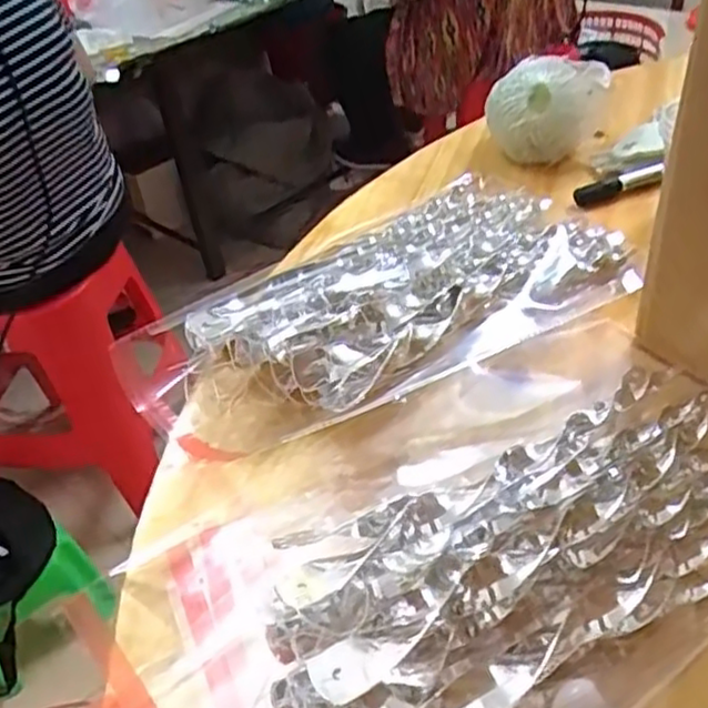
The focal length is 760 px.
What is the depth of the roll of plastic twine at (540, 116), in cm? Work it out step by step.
Endpoints: (484, 106), (605, 106)
Real span ≈ 11.6 cm
Span in pixels = 605 − 484 = 121 px
Distance from the camera = focal length × real span ÷ span in pixels = 760 × 11.6 ÷ 121 = 72.9 cm
